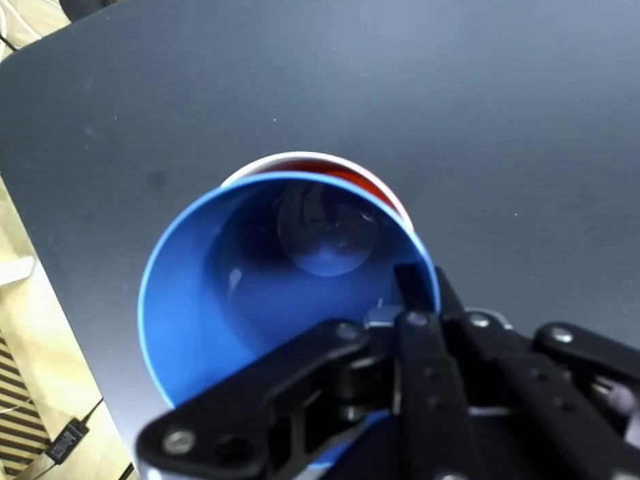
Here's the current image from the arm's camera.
Nearer to camera: the spot at pixel x=56, y=50, or the spot at pixel x=244, y=267? Use a full sentence.
Of the spot at pixel x=244, y=267 and the spot at pixel x=56, y=50, the one nearer the lens is the spot at pixel x=244, y=267.
depth from camera for the spot at pixel x=285, y=370
[m] Use a full sentence.
The camera depth at the spot at pixel x=285, y=370 is 0.105 metres.
depth of the spot at pixel x=72, y=468
[m] Use a full sentence.
From the lens, the spot at pixel x=72, y=468 is about 1.325 metres away.
Is the spot at pixel x=315, y=231 nearer the camera than the spot at pixel x=183, y=111 is? Reply YES or NO.
YES.
Tell me how far into the scene the spot at pixel x=489, y=274 sits, measured from the camera. [m] Use a full sentence.
Measured from the camera, the spot at pixel x=489, y=274 is 0.342 metres away.
